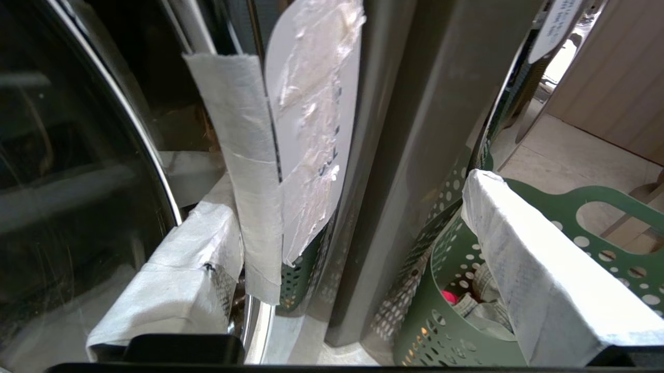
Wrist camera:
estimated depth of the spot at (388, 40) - 177 mm
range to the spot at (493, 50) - 197 mm
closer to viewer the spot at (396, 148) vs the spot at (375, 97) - the spot at (375, 97)
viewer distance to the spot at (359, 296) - 367 mm
